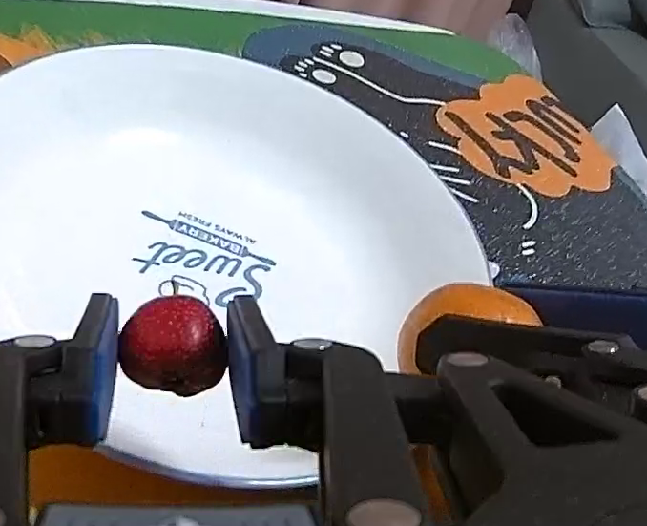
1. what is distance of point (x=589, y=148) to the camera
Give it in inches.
18.5 in
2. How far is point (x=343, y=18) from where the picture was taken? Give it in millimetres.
483 mm
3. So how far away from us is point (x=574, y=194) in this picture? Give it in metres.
0.419 m
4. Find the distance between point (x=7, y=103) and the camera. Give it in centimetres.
24.2 cm
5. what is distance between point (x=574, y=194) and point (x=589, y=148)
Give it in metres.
0.071 m
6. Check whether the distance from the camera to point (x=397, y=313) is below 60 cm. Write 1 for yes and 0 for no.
1
